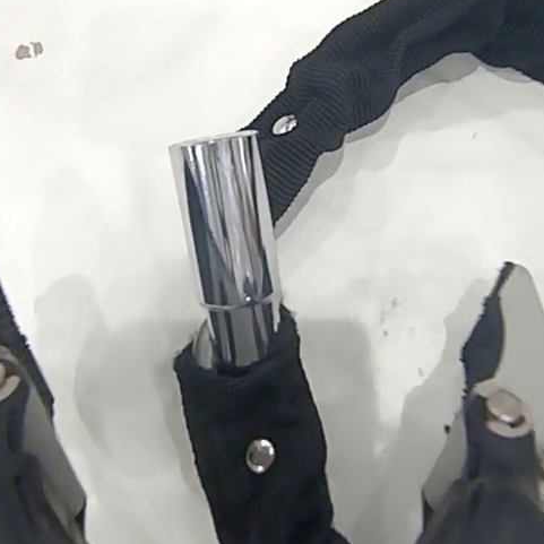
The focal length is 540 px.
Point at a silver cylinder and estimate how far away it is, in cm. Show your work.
Pixel: (217, 172)
Opposite edges: (215, 137), (244, 366)
Span in the image = √((244 - 215)² + (366 - 137)²) = 231 px
Actual span ≈ 4.6 cm
Depth = focal length · actual span / span in the image = 540 · 4.6 / 231 = 10.8 cm
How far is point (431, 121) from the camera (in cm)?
14.5
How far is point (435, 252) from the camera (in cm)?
13.7
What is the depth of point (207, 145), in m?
0.11
